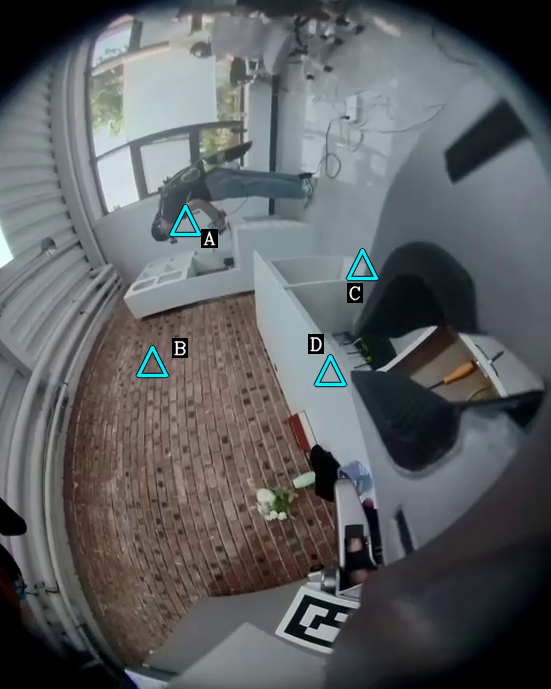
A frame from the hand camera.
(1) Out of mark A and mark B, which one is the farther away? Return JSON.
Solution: {"estimate": "mark A"}
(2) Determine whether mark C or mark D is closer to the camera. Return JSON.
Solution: {"estimate": "mark D"}
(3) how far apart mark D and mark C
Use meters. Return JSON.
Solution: {"estimate_m": 0.963}
